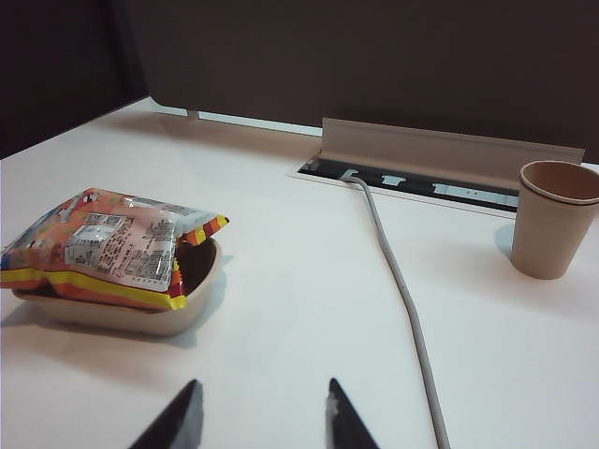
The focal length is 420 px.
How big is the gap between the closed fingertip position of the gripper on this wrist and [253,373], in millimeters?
272

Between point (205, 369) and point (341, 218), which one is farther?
point (341, 218)

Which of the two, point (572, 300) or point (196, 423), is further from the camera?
point (572, 300)

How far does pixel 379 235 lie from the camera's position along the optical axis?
0.506 meters

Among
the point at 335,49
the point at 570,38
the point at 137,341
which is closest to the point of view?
the point at 137,341

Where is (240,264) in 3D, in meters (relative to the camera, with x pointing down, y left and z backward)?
(0.046, 0.072, -0.473)

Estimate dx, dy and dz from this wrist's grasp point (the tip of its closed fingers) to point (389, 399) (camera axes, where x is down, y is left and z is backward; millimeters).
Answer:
(97, -74, -229)

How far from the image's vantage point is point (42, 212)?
0.593m

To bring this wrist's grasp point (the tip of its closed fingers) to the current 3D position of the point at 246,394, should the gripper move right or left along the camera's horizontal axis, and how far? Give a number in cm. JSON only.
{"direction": "left", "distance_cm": 3.7}

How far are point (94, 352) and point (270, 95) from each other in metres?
0.518

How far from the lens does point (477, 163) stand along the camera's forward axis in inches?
24.08

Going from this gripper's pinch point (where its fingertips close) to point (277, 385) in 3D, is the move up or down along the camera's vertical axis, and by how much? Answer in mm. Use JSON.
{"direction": "down", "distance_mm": 93}

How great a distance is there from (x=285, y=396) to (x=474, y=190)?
39.9 cm

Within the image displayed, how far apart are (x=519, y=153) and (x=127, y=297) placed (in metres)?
0.519

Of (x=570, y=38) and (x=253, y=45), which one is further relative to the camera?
(x=253, y=45)

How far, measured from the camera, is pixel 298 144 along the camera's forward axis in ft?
2.457

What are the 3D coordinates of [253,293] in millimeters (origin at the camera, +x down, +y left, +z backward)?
(72, 53, -433)

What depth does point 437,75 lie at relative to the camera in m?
0.603

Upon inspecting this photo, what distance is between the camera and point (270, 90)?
743mm

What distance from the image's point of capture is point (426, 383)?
1.095 feet

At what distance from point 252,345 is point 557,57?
497 millimetres

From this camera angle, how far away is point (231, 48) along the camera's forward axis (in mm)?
731

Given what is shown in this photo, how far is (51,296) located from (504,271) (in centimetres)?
43.1

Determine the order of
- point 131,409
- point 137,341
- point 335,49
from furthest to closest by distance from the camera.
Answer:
1. point 335,49
2. point 137,341
3. point 131,409

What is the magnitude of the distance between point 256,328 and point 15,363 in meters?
0.212

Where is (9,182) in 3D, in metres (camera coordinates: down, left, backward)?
(-0.064, 0.470, -0.680)

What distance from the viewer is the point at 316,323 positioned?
15.52 inches
